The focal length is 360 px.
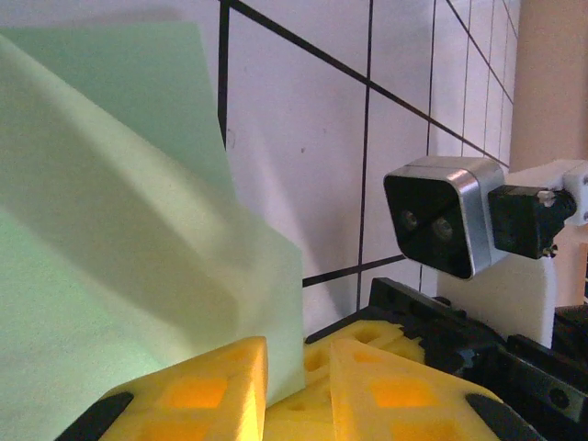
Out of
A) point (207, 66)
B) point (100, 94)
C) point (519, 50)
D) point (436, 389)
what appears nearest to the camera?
point (436, 389)

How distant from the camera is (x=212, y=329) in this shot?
0.120m

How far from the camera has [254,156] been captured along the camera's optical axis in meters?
0.131

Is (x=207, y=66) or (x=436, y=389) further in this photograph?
(x=207, y=66)

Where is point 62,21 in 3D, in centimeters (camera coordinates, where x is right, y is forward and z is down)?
(-5.2, 8.1, -4.5)

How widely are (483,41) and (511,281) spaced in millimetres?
359

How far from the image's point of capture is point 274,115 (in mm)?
138

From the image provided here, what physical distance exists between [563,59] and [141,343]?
29.50 inches

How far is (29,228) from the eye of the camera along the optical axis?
0.258ft

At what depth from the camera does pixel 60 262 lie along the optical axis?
0.084 meters

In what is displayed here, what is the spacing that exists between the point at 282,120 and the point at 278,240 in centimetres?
4.7

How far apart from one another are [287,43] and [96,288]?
11.0 centimetres

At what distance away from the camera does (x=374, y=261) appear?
21.3 centimetres

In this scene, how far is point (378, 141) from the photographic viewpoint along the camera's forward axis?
20.7cm

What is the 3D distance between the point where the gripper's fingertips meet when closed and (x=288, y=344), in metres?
0.042

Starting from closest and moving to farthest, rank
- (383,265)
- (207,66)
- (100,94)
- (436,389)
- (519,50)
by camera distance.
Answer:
(436,389), (100,94), (207,66), (383,265), (519,50)

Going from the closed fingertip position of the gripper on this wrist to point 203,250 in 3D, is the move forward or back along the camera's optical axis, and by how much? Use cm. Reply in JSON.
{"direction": "forward", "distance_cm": 2.2}

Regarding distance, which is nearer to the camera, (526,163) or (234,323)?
(234,323)

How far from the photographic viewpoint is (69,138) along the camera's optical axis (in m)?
0.083

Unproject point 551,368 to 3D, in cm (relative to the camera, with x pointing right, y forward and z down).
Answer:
(8.9, 12.3, 5.0)

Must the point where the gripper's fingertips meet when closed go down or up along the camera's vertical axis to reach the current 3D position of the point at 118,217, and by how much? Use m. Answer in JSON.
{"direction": "up", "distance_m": 0.036}

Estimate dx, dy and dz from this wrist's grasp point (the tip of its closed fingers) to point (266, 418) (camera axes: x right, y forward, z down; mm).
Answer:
(-10, 21, 28)

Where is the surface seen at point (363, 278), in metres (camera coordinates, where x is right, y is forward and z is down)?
(0.040, 0.204, 0.031)

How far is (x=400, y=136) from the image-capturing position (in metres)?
0.231

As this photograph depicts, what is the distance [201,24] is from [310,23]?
5.9 cm

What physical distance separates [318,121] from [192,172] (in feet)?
0.234

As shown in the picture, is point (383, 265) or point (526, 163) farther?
point (526, 163)
